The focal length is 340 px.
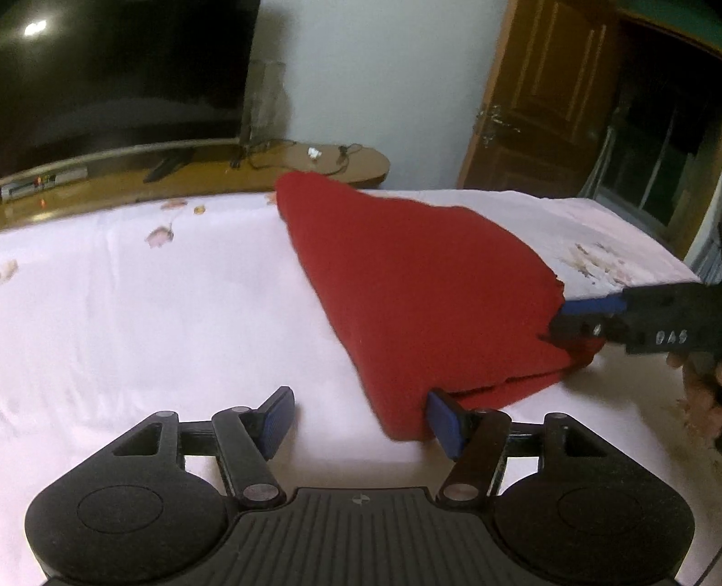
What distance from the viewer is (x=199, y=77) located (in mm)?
612

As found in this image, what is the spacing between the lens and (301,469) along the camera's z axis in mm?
153

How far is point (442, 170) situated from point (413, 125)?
271 mm

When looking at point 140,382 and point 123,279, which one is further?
point 123,279

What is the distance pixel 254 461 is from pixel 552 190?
195.7 centimetres

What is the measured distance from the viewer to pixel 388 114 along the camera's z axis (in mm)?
1159

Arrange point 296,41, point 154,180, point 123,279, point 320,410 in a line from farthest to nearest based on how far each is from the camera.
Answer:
1. point 296,41
2. point 154,180
3. point 123,279
4. point 320,410

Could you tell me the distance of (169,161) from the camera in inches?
27.40

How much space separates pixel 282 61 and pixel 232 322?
101.3cm

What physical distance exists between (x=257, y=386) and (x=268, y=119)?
0.92 metres

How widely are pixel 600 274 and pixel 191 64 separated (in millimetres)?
935

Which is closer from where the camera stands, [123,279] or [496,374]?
[496,374]

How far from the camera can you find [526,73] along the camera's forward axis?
1.09m

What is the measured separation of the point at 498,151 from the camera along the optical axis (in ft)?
4.30

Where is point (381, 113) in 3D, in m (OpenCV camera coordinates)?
(0.076, -0.668, 1.146)

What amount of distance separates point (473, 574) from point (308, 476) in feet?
0.42

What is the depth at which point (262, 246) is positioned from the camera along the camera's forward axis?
0.32 metres

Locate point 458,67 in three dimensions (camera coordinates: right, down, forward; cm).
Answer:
(38.7, -91.9, 112.1)

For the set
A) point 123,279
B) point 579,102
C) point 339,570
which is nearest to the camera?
point 339,570

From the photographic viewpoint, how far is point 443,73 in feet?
3.68

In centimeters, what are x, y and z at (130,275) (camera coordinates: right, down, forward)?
(-19.6, -1.8, 24.5)

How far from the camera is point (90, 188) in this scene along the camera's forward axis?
1.913 feet

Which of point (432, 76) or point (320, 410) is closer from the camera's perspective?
point (320, 410)
